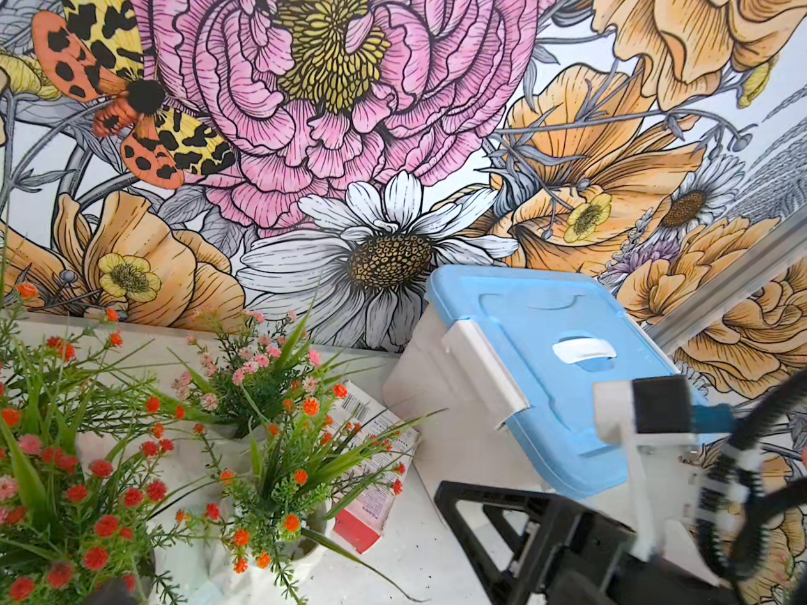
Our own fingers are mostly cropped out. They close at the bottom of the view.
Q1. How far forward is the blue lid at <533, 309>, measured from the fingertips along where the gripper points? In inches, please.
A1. 15.1 inches

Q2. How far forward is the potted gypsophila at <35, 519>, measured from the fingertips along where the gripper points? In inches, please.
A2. 3.5 inches

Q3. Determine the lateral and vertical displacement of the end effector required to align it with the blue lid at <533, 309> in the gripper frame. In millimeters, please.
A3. 205 millimeters right; 80 millimeters down

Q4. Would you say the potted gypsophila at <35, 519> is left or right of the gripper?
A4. Left

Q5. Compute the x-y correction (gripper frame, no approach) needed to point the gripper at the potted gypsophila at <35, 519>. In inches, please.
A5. 5.8 inches left; 2.7 inches down

